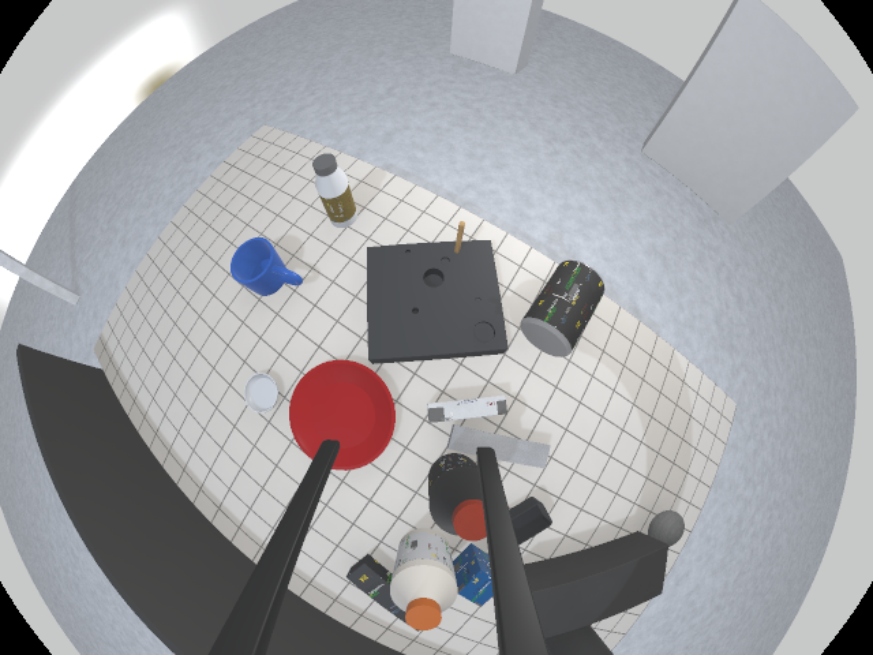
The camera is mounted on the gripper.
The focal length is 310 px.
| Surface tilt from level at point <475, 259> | 0 deg |
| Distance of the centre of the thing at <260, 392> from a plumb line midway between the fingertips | 21.6 cm |
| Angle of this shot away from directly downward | 16 deg |
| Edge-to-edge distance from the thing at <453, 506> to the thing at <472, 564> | 6.2 cm |
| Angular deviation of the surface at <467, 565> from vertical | 0 deg |
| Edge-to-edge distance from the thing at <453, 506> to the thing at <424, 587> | 4.2 cm |
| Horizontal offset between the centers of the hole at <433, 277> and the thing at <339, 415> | 20.6 cm |
